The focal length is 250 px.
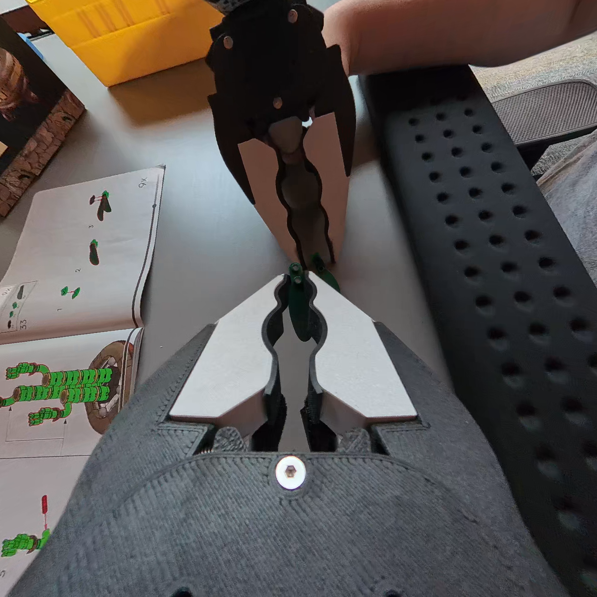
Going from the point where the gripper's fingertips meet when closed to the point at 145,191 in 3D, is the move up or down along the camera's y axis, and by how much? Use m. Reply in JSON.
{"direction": "up", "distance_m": 0.106}

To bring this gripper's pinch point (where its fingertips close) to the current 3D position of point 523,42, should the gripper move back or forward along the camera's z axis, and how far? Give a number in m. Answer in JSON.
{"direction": "forward", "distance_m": 0.076}

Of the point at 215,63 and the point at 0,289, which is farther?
the point at 0,289

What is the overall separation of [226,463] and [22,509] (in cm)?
26.5

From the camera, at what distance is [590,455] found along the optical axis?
0.427ft

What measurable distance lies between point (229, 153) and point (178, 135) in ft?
0.622

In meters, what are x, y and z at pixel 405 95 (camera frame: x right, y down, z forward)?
(0.101, -0.191, 0.235)

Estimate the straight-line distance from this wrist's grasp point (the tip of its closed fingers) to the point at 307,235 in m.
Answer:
0.087

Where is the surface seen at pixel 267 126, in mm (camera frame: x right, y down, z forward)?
(-21, -118, 172)

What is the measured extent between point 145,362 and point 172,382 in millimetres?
170

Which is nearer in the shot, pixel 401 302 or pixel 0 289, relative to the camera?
pixel 401 302

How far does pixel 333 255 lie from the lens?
0.203 meters

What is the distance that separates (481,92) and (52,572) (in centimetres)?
35.9

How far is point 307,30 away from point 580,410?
0.265 meters

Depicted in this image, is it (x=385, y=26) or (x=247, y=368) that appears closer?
(x=247, y=368)

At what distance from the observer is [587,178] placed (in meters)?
0.213

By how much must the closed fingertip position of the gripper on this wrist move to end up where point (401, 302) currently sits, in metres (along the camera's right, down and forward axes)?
(0.080, 0.017, 0.041)

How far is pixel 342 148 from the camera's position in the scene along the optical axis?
171 mm

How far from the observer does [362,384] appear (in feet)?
0.237

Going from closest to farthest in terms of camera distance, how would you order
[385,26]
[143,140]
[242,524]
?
1. [242,524]
2. [385,26]
3. [143,140]

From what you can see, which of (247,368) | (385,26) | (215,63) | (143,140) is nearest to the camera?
(247,368)

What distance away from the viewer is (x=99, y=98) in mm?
361

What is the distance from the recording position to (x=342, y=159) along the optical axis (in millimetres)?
173

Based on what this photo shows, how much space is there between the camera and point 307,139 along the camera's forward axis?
170 mm

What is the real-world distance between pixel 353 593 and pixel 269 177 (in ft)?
0.642

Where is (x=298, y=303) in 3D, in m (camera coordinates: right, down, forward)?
(0.000, 0.003, 0.144)

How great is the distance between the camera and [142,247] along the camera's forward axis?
0.254m
